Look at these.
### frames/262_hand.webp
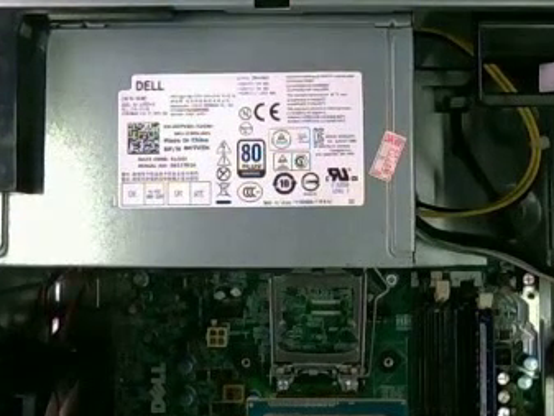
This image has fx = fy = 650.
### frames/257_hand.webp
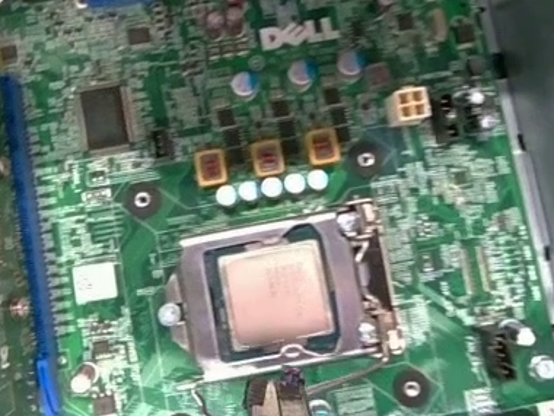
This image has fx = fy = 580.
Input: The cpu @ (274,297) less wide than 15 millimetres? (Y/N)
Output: N
